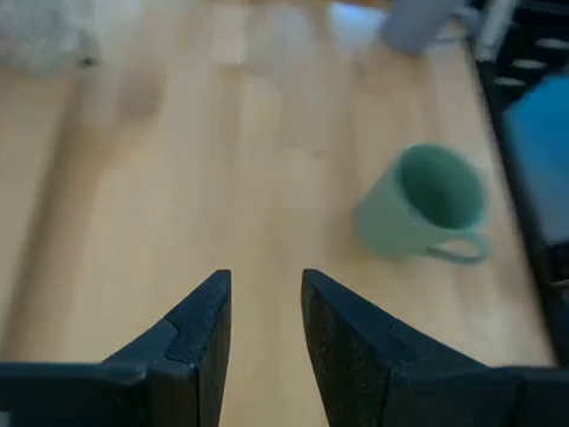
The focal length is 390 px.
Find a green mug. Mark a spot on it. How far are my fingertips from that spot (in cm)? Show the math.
Where the fingertips would meet: pixel (264, 284), depth ≈ 11.0 cm
Green mug: pixel (428, 187), depth ≈ 39.1 cm
Ahead = object depth − fingertip depth = 39.1 − 11.0 = 28.1 cm
Right of the fingertips ≈ 19.4 cm
Down from the fingertips ≈ -4.8 cm
Total distance = √(ahead² + right² + down²) = √(28.1² + 19.4² + (-4.8)²) = 34.5 cm
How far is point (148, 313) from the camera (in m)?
0.342
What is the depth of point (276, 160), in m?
0.432
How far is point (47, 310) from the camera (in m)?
0.329
